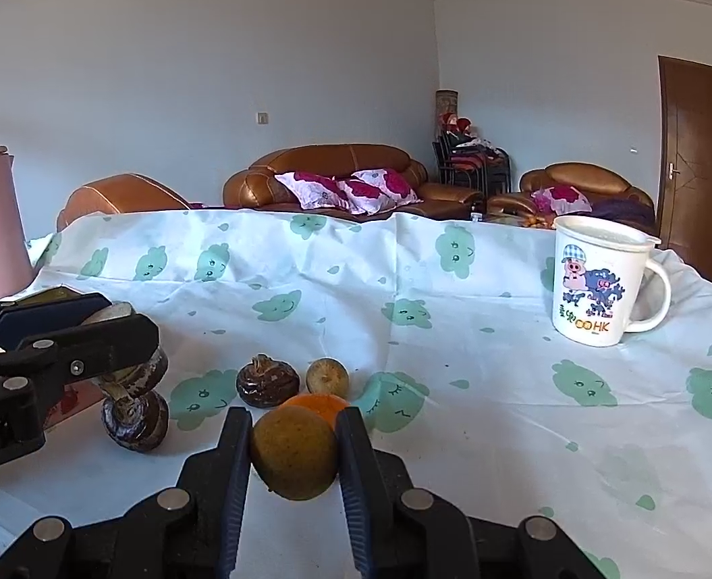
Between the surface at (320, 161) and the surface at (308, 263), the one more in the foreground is the surface at (308, 263).
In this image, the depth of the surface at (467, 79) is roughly 4.27 m.
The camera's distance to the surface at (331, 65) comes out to 3.31 m.
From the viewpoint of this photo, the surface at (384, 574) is 0.06 m away.
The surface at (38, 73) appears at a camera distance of 1.67 m.
